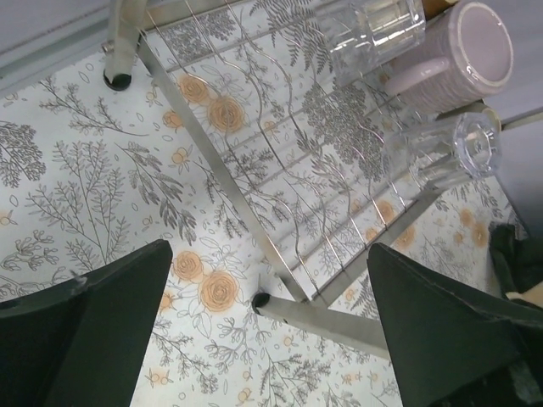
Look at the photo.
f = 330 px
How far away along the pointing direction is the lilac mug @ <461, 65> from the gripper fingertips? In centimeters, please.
23.2cm
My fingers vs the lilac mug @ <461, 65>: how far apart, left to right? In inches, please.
7.5in to the right
